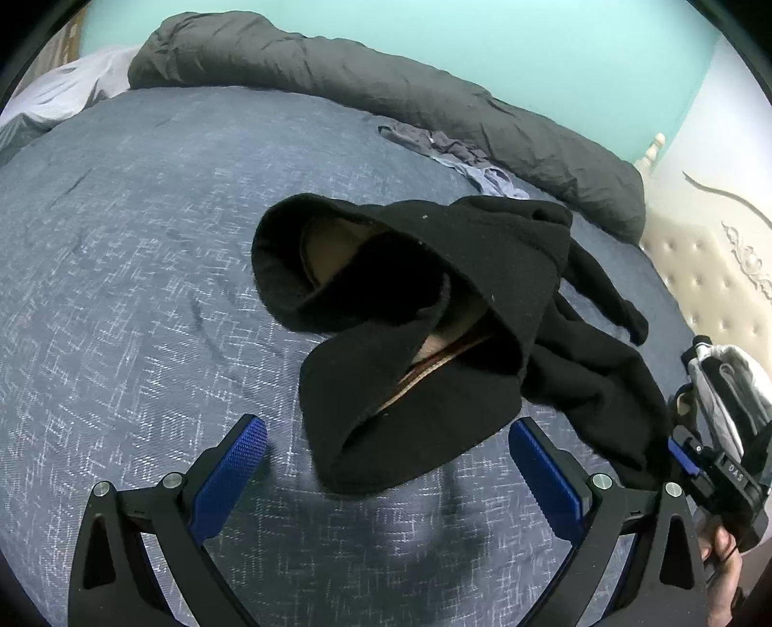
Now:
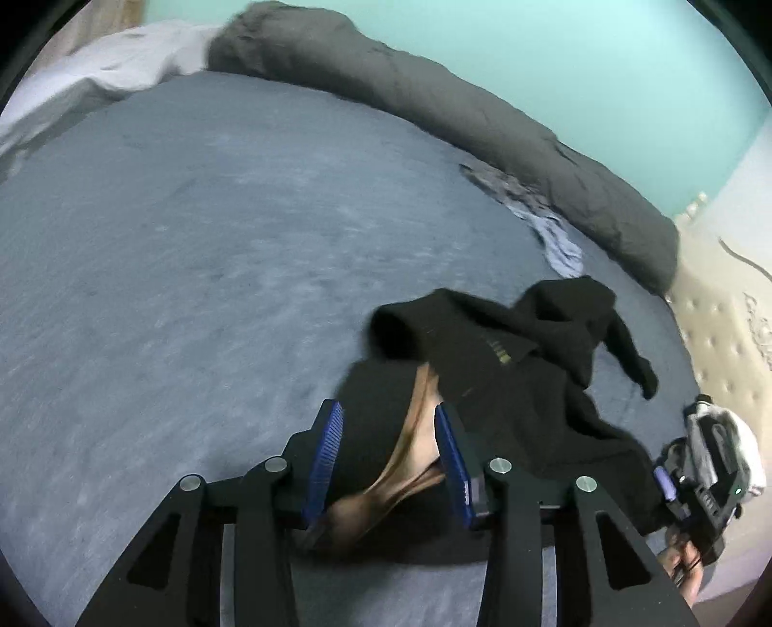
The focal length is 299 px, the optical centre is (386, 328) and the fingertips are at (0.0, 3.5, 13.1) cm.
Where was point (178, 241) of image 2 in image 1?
[57, 228]
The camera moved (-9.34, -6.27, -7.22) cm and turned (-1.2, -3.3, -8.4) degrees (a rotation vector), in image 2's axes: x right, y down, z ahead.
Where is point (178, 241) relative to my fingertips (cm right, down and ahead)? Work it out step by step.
In image 1: (57, 228)
Lens distortion: too large to triangulate
Depth by eye ≈ 21.9 cm
Right of the camera ≈ -19.3 cm
Down from the camera ≈ -8.1 cm
From the fingertips = (right, down, depth) - fingertips = (-19.3, -8.1, 21.9) - (0.0, 3.5, 13.1) = (-19.3, -11.6, 8.8) cm
Would the fingertips close on that exact spot? no
